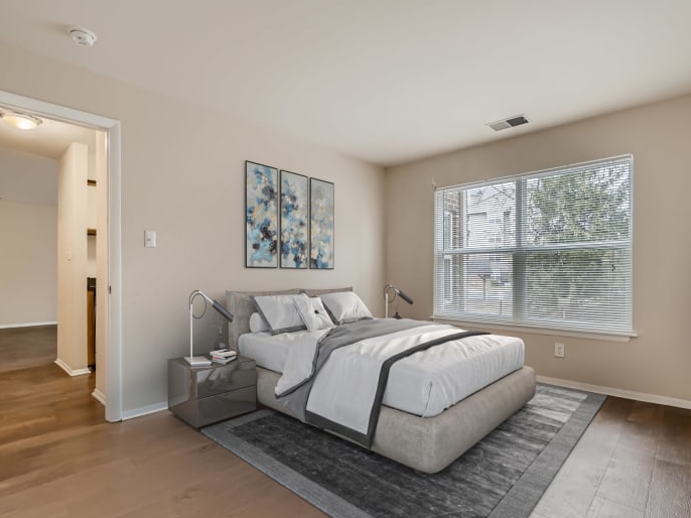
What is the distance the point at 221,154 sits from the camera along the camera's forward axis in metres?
3.62

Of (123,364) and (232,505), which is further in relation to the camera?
(123,364)

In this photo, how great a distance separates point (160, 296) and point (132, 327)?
12.4 inches

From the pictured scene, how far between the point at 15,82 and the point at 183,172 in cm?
118

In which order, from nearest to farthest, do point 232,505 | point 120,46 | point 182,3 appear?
1. point 232,505
2. point 182,3
3. point 120,46

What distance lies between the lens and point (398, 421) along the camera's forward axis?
6.91 ft

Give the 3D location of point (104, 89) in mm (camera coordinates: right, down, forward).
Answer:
(-1798, -1257, 2917)

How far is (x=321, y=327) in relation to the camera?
355 cm

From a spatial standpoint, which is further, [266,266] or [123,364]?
[266,266]

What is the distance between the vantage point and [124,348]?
2940mm

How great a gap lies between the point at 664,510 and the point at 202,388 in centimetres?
268

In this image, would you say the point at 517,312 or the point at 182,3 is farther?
the point at 517,312

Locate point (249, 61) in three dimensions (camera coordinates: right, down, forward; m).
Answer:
(-0.68, -1.37, 2.77)

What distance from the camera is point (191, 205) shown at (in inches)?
133

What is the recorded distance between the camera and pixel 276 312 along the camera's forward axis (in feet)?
11.3

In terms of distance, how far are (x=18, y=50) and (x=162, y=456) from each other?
275cm

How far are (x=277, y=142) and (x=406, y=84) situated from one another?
157cm

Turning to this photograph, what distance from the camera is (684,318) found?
129 inches

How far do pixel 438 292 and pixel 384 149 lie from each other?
1865 mm

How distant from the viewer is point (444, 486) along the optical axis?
198 cm

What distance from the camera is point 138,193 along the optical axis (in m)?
3.05

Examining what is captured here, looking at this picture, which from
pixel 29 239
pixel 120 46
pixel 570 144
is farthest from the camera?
pixel 29 239

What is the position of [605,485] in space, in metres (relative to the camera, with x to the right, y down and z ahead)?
(1.37, 1.20, 2.04)
